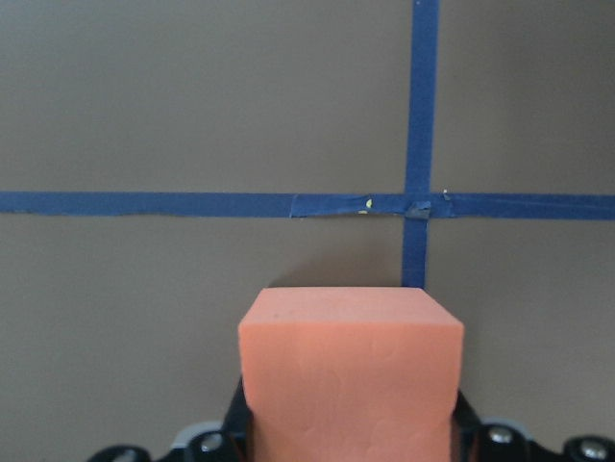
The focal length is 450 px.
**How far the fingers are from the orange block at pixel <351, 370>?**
0.036 m

